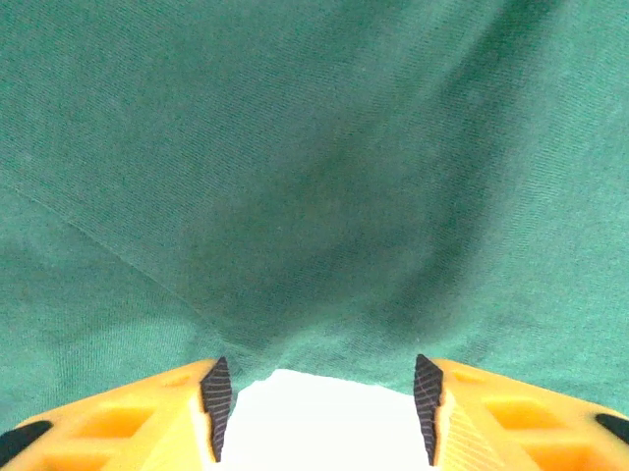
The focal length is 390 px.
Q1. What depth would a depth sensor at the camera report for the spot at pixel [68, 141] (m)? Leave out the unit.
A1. 0.102

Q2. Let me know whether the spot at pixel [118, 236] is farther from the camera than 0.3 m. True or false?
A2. False

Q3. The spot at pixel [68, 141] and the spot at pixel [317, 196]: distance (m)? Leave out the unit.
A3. 0.068

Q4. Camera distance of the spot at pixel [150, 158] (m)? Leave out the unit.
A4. 0.104

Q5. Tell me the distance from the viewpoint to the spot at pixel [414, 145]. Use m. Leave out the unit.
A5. 0.097

